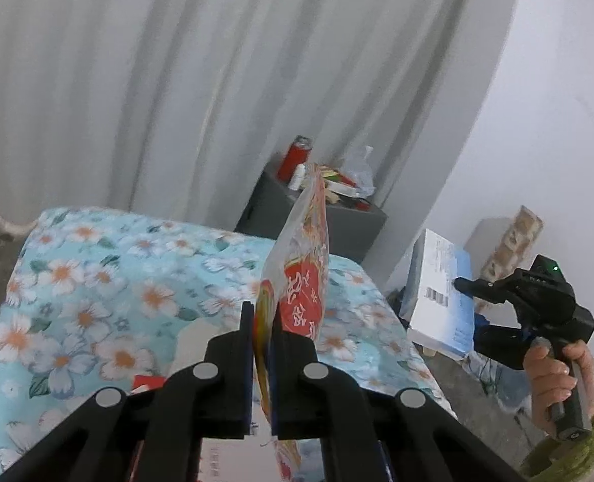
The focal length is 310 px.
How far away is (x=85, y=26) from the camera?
632mm

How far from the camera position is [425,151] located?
4.539ft

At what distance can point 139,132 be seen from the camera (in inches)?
37.29

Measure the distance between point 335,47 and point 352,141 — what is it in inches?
18.54

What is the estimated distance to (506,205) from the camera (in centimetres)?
153.9

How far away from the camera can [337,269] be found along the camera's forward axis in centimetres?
63.7

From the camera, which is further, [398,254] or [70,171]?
[398,254]

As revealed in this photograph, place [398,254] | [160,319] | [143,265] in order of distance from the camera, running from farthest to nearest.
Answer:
1. [398,254]
2. [143,265]
3. [160,319]

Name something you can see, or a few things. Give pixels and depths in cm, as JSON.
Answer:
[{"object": "floral bed cover", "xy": [98, 297], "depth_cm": 31.1}, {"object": "dark cabinet", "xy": [348, 220], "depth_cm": 128.2}, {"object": "red can", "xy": [294, 157], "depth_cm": 118.5}]

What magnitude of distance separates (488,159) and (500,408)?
1.251 metres

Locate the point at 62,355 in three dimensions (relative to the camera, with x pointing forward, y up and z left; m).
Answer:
(0.228, -0.116, 0.227)

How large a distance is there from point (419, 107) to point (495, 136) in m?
0.424

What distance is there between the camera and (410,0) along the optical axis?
3.463 feet

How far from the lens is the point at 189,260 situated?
0.446 metres

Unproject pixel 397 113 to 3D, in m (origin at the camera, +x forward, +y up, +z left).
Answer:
(1.442, 0.644, -0.526)

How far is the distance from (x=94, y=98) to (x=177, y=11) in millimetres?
400

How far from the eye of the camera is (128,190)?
105.0 cm
